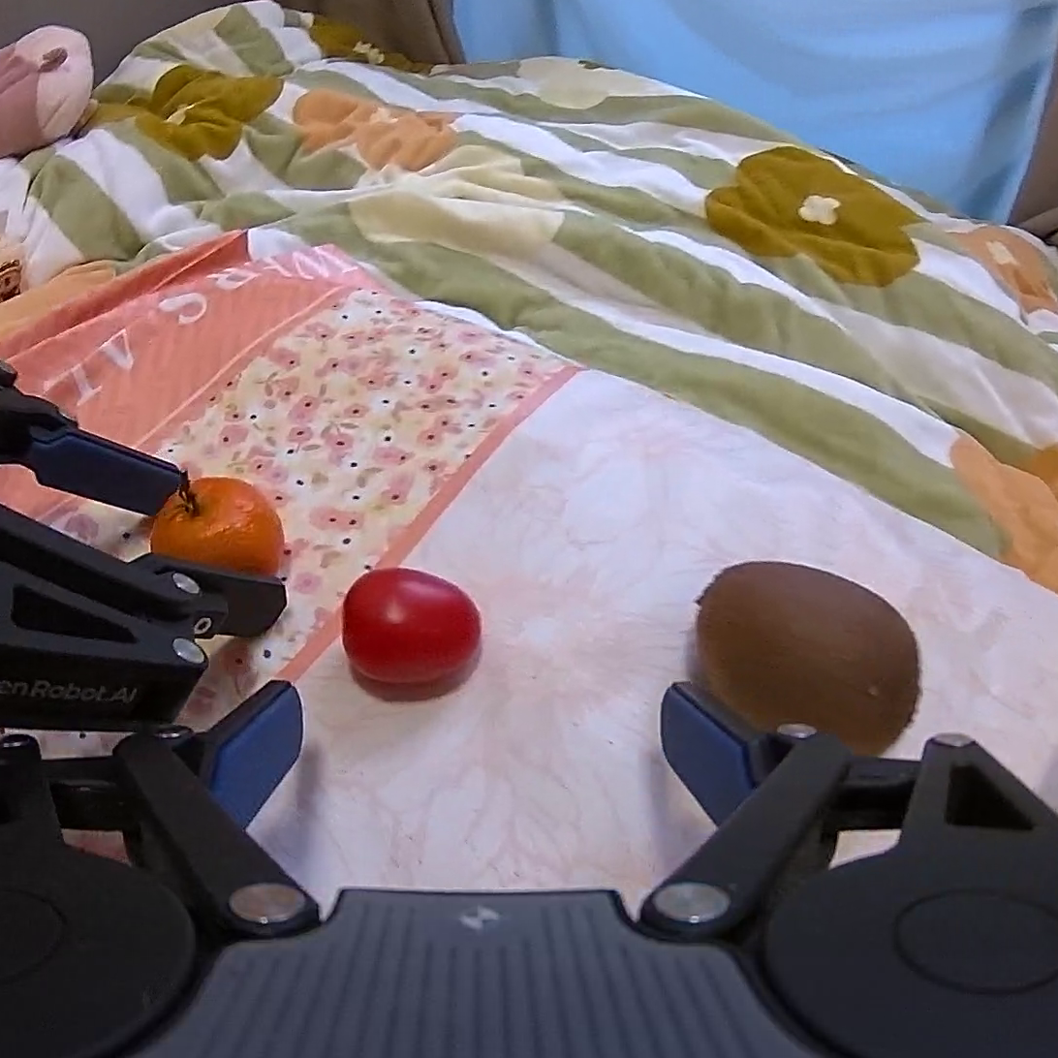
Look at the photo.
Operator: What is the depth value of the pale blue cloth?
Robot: 35.8 in
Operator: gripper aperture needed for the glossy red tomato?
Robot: 1.4 in
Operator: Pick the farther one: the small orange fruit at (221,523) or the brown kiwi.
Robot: the small orange fruit
